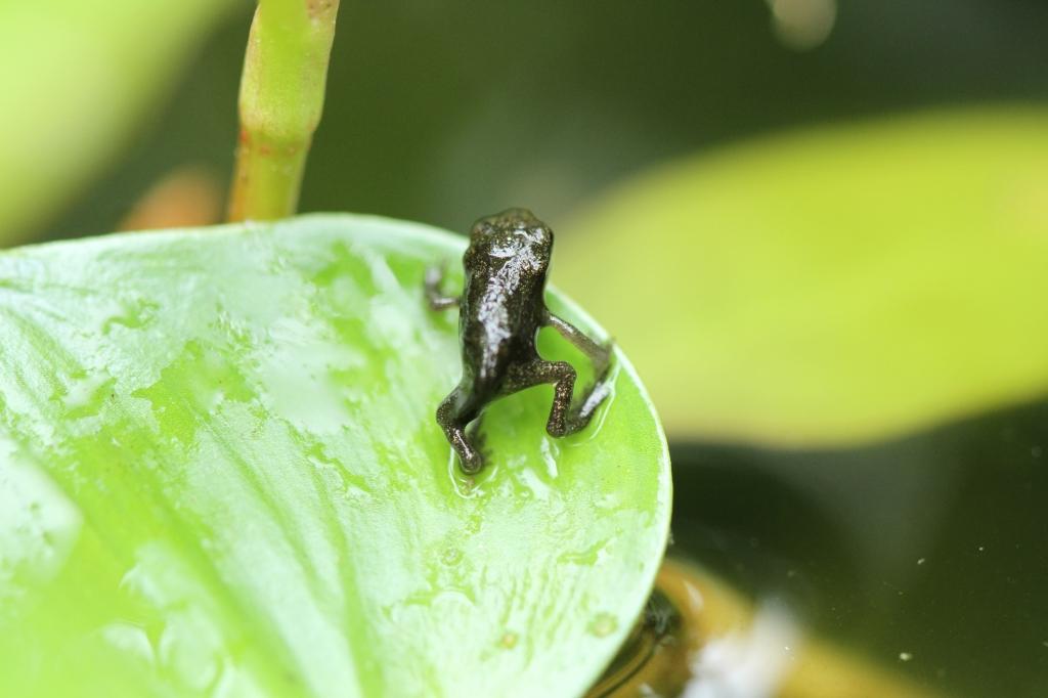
<question>Could you estimate how far the small dark frog at (510, 333) is from the camera in cm? No need to be exact. Reply in plain English.</question>
<answer>Depth: 8 centimeters.</answer>
<question>Could you estimate how far the spot at (855, 44) is from the camera in cm? No need to be exact. Reply in plain English.</question>
<answer>Depth: 12 centimeters.</answer>
<question>Could you estimate how far the spot at (195, 312) is from the camera in cm? No need to be exact. Reply in plain English.</question>
<answer>Depth: 8 centimeters.</answer>
<question>Could you estimate how far the spot at (1012, 74) is from the camera in cm? No need to be exact. Reply in plain English.</question>
<answer>Depth: 12 centimeters.</answer>
<question>Could you estimate how far the spot at (318, 590) is from the camera in cm? No need to be exact. Reply in plain English.</question>
<answer>Depth: 7 centimeters.</answer>
